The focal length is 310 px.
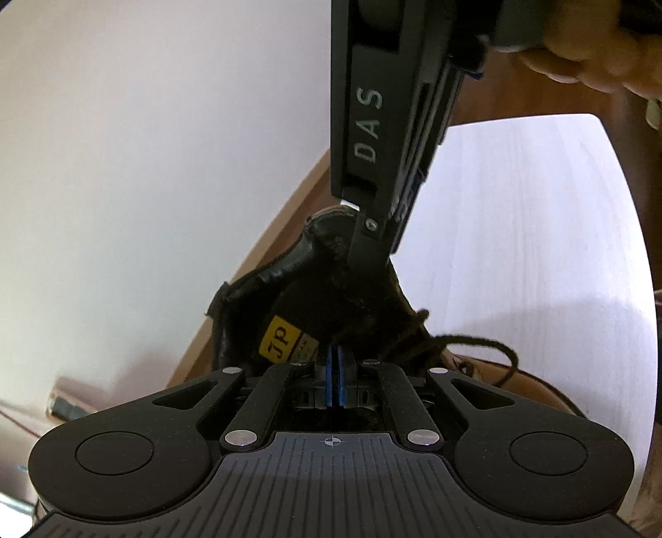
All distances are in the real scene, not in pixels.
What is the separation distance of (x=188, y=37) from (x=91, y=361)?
159.6cm

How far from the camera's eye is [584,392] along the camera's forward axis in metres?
0.16

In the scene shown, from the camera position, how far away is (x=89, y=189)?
3.170 ft

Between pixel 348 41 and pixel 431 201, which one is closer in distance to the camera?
pixel 348 41

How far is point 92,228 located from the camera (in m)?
1.01

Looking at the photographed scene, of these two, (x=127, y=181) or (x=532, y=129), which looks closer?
(x=532, y=129)

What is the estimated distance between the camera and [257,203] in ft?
5.13

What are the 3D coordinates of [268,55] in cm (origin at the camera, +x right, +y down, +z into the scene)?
(-33.3, -115.4, 132.9)

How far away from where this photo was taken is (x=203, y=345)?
5.010 feet

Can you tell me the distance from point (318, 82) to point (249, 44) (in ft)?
1.61

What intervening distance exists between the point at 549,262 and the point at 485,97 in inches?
68.29

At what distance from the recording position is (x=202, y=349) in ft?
5.01

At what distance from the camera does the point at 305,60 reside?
1480 mm

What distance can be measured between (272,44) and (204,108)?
21.37 inches

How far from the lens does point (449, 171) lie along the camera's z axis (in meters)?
0.36

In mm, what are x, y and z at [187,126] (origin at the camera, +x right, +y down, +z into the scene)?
(-656, -663, 1193)

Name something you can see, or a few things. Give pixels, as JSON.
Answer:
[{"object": "dark lace", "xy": [484, 341]}]

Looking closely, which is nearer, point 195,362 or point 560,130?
point 560,130
